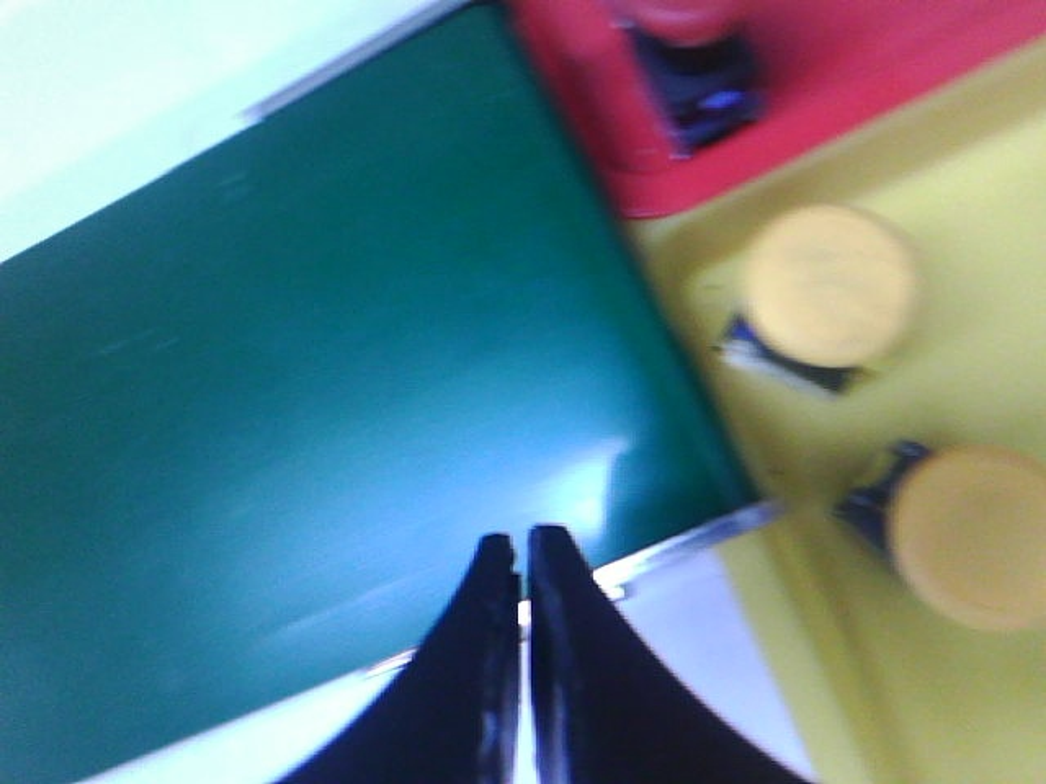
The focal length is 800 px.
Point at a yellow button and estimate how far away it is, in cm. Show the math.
Pixel: (829, 285)
Endpoints: (747, 258), (911, 313)
Span in the image = sqrt((911 - 747)**2 + (313 - 258)**2) = 173 px
Actual span ~ 3.8 cm
Depth = focal length * actual span / span in the image = 800 * 3.8 / 173 = 17.6 cm
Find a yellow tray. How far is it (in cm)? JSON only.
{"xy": [902, 694], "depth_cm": 24.1}
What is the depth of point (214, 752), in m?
0.283
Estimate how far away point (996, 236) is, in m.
0.251
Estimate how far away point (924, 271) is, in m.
0.254
